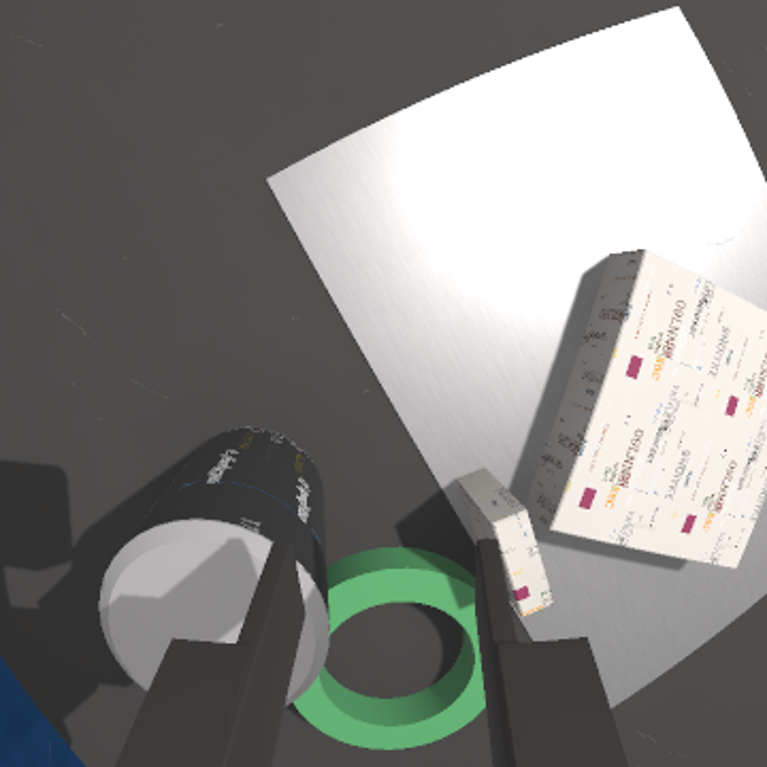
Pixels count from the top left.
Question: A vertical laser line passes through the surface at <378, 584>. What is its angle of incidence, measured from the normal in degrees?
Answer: Approximately 1°

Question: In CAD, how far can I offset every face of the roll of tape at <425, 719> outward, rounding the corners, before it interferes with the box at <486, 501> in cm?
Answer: Approximately 1.0 cm

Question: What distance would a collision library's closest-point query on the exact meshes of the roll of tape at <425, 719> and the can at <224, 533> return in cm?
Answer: Approximately 1.6 cm

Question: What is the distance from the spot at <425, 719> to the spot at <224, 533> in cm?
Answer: Approximately 19.0 cm

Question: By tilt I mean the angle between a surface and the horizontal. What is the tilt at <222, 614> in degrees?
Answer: Approximately 0°

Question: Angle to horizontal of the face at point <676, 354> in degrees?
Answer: Approximately 0°

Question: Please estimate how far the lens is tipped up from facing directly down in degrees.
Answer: Approximately 10°

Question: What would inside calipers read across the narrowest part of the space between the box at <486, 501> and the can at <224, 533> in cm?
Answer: Approximately 6.2 cm

